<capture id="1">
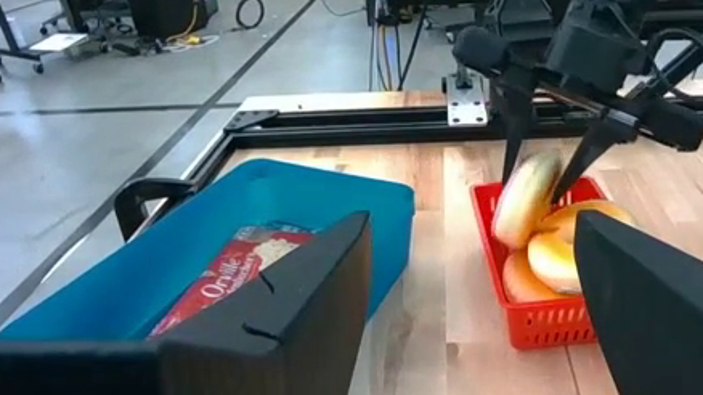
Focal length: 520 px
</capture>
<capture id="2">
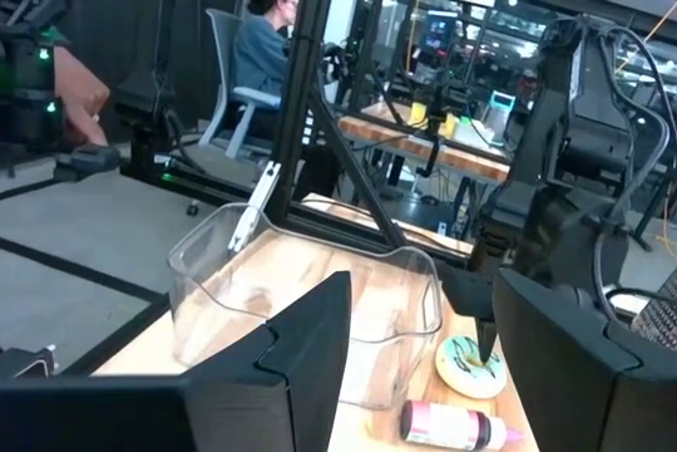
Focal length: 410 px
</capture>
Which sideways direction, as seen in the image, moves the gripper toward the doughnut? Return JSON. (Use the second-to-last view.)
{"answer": "right"}
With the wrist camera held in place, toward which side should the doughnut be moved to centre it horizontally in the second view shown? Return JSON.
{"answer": "left"}
